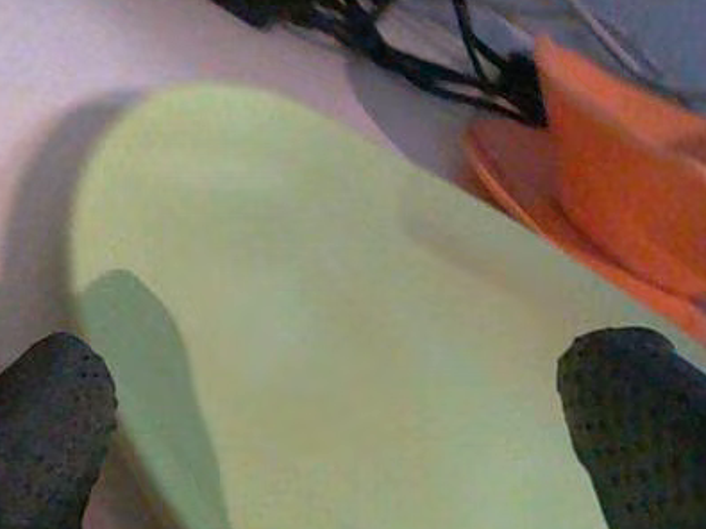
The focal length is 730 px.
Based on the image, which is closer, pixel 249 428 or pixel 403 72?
pixel 249 428

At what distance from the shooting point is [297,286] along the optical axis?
7.97 inches

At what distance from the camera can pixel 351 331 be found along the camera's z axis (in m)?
0.200

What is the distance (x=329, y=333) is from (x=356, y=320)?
0.015 metres

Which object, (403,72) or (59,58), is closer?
(59,58)

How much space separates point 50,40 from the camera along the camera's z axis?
257mm

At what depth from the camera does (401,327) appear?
0.217 m

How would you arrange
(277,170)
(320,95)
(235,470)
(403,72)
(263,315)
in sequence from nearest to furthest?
1. (235,470)
2. (263,315)
3. (277,170)
4. (320,95)
5. (403,72)

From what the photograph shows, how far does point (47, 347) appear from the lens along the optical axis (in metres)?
0.089

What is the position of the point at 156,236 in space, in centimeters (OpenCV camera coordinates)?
(-4.9, -0.7, 17.7)

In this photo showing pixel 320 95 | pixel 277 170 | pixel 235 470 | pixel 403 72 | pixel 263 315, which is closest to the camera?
pixel 235 470

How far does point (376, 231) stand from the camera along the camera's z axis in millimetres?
248

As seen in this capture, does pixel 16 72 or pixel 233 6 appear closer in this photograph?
pixel 16 72

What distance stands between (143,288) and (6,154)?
67 millimetres

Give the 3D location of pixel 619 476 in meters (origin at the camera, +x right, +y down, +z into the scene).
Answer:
(0.032, 0.026, 0.089)

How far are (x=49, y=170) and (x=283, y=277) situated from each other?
7.1cm

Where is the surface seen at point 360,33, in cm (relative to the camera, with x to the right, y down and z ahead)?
(0.3, -13.3, 43.0)

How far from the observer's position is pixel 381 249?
0.244 m

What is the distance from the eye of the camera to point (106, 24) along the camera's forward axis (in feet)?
0.964

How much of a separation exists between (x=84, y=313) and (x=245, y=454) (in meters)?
0.043

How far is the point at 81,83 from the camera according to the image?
0.796 feet

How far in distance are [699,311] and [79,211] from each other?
0.288 meters

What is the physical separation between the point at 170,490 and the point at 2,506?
5.2cm
